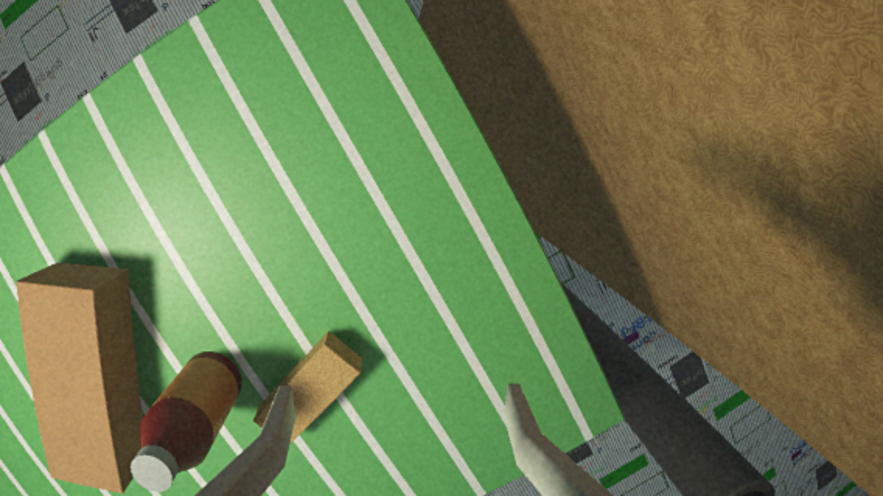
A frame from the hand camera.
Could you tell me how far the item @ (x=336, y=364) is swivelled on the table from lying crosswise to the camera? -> 47°
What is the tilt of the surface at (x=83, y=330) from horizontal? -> 0°
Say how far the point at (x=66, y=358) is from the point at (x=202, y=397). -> 0.126 m
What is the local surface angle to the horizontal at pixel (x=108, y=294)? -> 90°
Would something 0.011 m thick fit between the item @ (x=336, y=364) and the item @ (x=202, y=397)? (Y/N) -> Y
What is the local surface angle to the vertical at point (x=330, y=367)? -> 90°
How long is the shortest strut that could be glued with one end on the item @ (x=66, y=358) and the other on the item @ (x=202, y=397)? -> 0.048 m
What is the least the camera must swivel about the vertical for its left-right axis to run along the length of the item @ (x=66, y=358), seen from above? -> 86°
